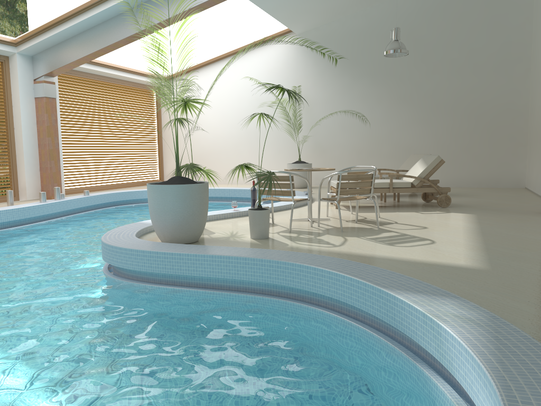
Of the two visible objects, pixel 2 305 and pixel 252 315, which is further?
pixel 2 305

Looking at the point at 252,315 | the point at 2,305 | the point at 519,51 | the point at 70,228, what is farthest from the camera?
the point at 519,51

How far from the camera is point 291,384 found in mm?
2477

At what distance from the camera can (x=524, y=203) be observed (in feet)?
26.6

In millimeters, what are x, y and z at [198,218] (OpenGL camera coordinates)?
(-758, -164, -4927)

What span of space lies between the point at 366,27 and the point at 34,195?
901 centimetres

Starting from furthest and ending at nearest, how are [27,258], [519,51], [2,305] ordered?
[519,51], [27,258], [2,305]

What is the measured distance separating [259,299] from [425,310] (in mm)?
1629

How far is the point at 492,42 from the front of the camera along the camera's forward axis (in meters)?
11.1

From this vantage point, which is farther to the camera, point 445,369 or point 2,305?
point 2,305

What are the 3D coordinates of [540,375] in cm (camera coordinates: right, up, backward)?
(105, -67, -183)

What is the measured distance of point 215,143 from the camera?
14.1 meters

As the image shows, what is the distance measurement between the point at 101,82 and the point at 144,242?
9.38 m

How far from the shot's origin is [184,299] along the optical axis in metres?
3.94

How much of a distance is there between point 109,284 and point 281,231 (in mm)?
2113

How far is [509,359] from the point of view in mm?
1970

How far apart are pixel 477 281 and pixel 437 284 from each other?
1.05 feet

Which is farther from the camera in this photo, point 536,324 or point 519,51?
point 519,51

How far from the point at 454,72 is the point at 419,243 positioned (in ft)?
26.8

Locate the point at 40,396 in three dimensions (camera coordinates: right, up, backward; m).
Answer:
(-1.17, -0.99, -2.39)

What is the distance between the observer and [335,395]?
235 cm

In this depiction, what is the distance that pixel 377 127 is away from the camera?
12323 millimetres

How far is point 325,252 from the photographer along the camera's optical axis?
14.6ft
